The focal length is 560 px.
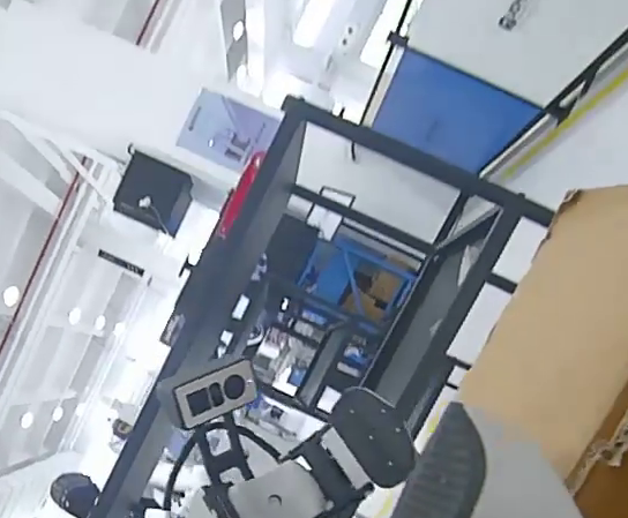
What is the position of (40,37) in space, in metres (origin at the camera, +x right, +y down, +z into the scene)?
(-1.932, -1.588, 4.063)

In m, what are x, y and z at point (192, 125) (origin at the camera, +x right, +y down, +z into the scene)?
(-0.873, -0.920, 4.214)

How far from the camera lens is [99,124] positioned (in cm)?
408.3

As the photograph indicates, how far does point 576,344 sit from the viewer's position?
40.2 centimetres

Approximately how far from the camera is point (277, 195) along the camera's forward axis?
3.450 feet

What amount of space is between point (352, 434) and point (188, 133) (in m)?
4.108

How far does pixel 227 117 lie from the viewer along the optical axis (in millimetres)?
4277

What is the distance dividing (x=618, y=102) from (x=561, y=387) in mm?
3066

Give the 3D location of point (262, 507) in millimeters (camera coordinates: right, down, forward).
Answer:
(-27, 149, 314)

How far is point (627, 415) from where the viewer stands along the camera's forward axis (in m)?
0.342

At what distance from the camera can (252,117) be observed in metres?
4.323

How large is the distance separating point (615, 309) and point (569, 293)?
0.161 ft

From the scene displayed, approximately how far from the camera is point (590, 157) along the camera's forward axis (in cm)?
304.2

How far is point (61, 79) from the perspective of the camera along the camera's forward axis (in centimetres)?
406.5

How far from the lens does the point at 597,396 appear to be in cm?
36.0

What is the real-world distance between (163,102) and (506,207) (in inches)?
144.83
